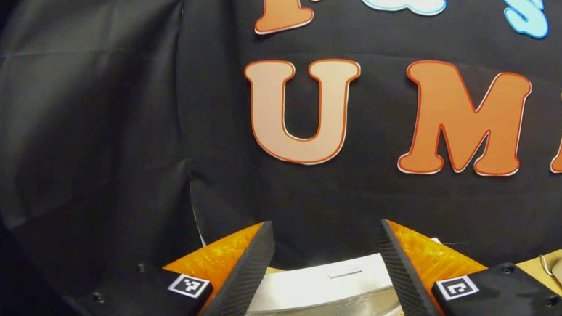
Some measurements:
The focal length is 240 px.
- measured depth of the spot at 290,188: 66.0 centimetres
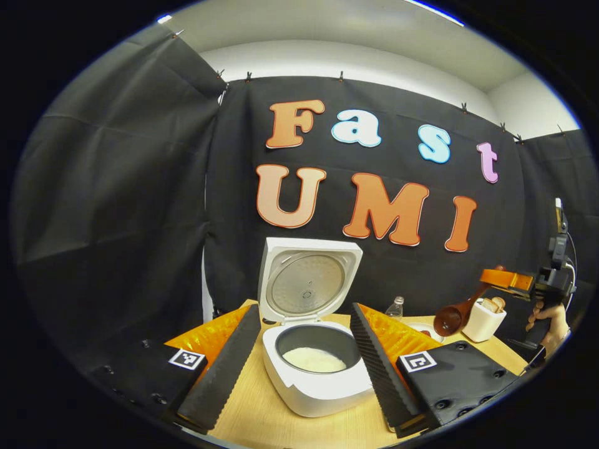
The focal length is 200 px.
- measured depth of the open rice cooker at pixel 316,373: 27.8 centimetres
